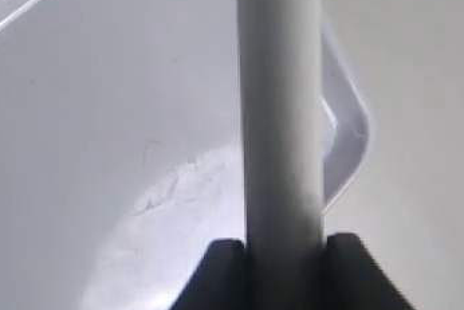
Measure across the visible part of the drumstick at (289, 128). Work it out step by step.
True size ≈ 1.2 cm
Opposite edges: (243, 130), (319, 128)
Size in the image = √((319 − 243)² + (130 − 128)²) = 76 px
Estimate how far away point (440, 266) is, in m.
0.444
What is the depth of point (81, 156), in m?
0.264
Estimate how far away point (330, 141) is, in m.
0.348
